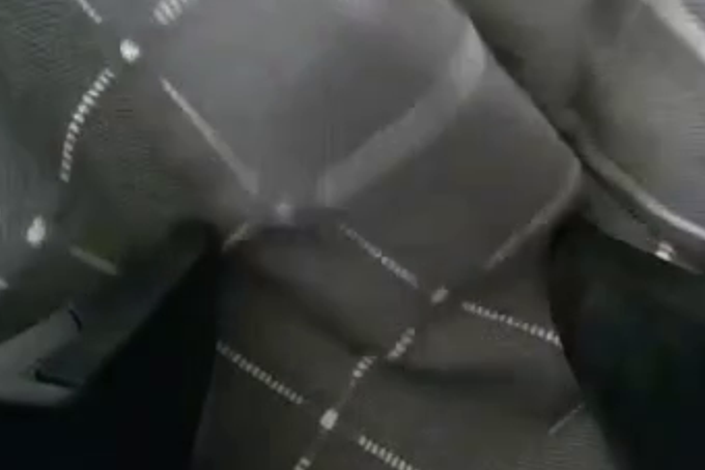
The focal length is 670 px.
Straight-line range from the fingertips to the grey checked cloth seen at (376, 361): 1.7 cm.
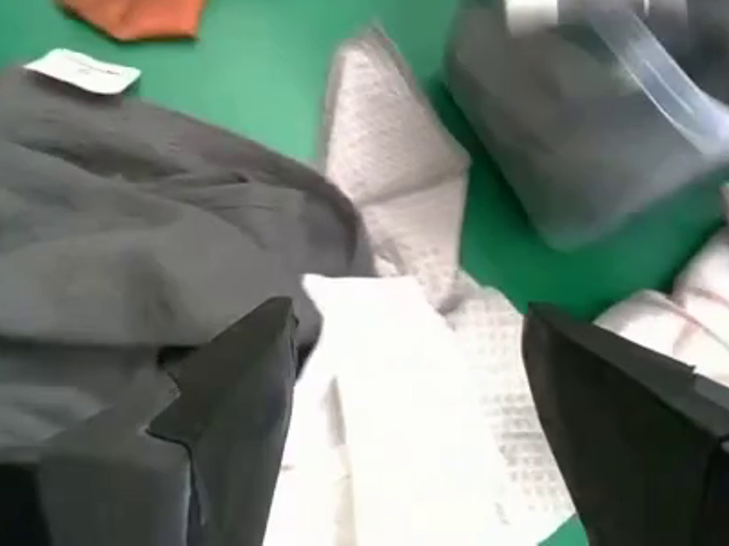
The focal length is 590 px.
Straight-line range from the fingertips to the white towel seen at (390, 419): 15.1 cm.
